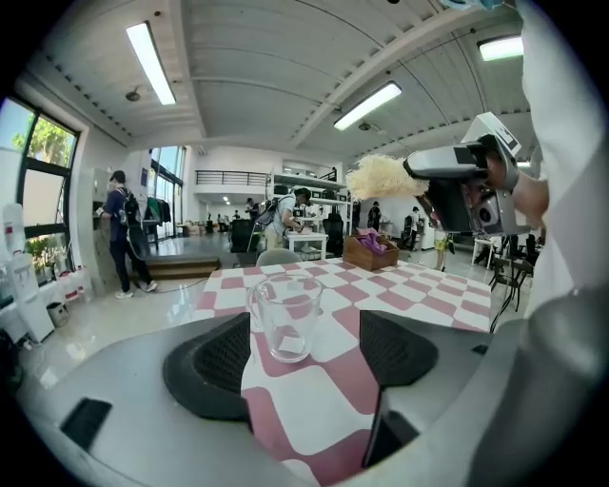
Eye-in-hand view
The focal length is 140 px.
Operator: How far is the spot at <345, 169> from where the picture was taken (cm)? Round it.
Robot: 370 cm
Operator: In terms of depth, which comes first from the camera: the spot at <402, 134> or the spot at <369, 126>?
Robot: the spot at <369, 126>
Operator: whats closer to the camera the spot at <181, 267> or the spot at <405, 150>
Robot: the spot at <181, 267>
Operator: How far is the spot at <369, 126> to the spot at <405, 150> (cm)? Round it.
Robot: 190 cm
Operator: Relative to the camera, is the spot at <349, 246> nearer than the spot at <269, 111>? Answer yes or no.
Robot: yes
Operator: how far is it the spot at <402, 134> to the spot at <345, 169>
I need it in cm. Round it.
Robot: 172 cm
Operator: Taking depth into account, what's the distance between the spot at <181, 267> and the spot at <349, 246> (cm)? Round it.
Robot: 289 cm
